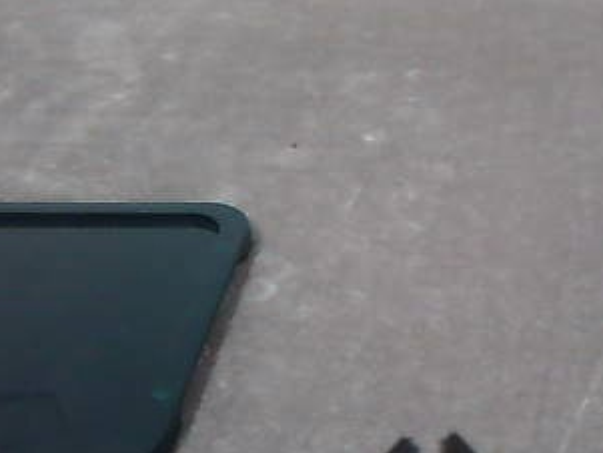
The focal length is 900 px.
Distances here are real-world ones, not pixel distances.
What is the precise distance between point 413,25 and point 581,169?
8.56 inches

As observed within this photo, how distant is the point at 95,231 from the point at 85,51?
8.86 inches

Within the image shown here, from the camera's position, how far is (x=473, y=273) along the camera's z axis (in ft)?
1.159

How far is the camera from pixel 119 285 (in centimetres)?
36.4

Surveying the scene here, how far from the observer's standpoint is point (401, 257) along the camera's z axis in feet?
1.207

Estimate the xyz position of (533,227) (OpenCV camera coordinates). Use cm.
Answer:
(9.9, 0.0, 37.8)

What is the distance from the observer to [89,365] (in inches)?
12.75

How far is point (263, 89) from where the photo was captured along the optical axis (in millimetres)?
522

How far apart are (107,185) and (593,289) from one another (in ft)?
0.757

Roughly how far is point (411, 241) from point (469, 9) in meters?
0.295

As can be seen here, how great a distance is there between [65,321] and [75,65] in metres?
0.264

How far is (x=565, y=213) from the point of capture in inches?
15.16

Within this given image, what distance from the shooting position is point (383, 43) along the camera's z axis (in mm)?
572

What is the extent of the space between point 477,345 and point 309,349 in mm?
60

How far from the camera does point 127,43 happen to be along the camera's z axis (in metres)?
0.600

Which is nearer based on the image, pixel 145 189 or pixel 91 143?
pixel 145 189

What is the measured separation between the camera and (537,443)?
0.273 metres

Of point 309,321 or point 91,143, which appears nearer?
point 309,321

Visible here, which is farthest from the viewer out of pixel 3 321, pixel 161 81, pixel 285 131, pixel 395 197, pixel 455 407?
pixel 161 81

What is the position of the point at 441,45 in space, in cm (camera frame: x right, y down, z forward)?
(8.8, -11.4, 56.2)

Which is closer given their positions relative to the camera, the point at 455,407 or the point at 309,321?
the point at 455,407

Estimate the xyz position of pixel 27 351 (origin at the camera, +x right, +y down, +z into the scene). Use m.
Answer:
(-0.095, 0.044, 0.334)

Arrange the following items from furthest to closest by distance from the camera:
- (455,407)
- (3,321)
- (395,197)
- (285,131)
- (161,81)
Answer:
(161,81)
(285,131)
(395,197)
(3,321)
(455,407)
